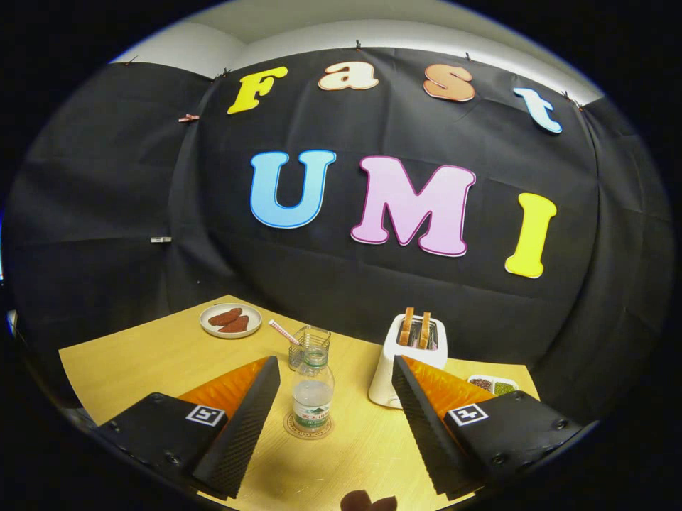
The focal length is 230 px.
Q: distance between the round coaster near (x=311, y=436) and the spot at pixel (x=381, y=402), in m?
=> Straight line: 0.152 meters.
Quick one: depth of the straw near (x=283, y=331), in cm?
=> About 43.8 centimeters from the camera.
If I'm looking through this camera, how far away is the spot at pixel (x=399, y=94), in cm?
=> 57.0 centimeters from the camera.
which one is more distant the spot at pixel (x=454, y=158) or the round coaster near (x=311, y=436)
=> The farther one is the spot at pixel (x=454, y=158).
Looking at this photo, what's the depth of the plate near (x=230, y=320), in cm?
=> Estimated at 63.9 centimeters.
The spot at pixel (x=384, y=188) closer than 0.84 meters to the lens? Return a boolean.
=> true
